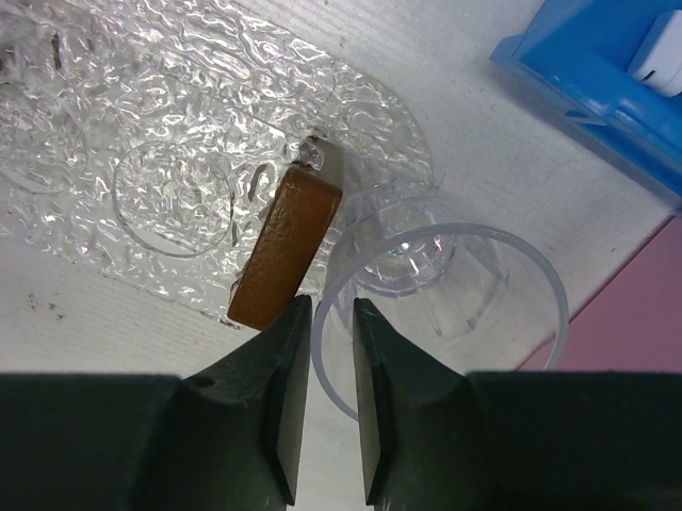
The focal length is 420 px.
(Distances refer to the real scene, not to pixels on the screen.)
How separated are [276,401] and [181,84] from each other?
162 mm

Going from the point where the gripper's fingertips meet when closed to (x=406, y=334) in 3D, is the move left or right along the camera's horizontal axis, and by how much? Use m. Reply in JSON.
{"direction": "right", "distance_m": 0.042}

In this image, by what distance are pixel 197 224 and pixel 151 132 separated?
0.160 ft

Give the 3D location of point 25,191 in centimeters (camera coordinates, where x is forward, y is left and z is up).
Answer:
(21.1, 16.0, 3.2)

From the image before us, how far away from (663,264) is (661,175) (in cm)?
6.5

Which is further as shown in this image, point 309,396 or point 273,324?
point 309,396

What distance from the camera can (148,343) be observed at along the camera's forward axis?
24.8cm

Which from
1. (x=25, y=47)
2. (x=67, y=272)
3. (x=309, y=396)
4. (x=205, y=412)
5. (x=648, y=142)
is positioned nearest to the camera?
(x=205, y=412)

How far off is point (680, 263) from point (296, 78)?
0.710 feet

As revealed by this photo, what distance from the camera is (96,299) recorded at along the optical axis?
0.236 metres

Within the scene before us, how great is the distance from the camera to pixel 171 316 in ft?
0.787

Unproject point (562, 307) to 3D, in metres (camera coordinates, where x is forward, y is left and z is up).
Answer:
(0.231, -0.124, -0.030)

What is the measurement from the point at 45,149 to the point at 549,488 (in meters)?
0.243

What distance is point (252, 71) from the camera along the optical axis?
7.37 inches

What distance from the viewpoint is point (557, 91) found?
141 millimetres

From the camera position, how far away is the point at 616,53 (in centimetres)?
18.0

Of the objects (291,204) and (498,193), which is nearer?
(291,204)

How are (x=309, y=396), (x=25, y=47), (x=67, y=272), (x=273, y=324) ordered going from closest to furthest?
(x=273, y=324) < (x=25, y=47) < (x=67, y=272) < (x=309, y=396)

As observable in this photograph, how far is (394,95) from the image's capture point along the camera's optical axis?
191 millimetres

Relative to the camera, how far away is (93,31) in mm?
181

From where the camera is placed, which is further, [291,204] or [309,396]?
[309,396]

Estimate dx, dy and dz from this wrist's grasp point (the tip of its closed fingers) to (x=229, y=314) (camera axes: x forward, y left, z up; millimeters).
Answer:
(-8, 34, -2)

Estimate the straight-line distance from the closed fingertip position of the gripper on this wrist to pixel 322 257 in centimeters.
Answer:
7.6

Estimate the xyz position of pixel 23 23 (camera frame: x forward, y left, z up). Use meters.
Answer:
(0.180, 0.136, 0.100)

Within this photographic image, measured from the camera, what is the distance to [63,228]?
21.9 centimetres

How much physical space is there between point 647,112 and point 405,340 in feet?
0.397

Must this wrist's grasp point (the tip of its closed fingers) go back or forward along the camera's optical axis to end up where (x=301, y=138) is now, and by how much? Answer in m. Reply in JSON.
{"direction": "forward", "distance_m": 0.049}
